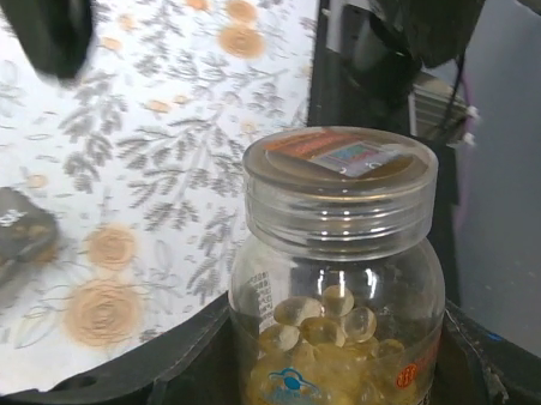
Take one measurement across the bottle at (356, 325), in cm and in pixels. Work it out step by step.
Actual size ≈ 4.6 cm
Endpoints: (234, 325), (439, 325)
Apparent size = 439 - 234 = 205 px
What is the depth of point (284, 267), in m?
0.10
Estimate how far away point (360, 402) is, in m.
0.10
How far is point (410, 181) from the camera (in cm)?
9.1
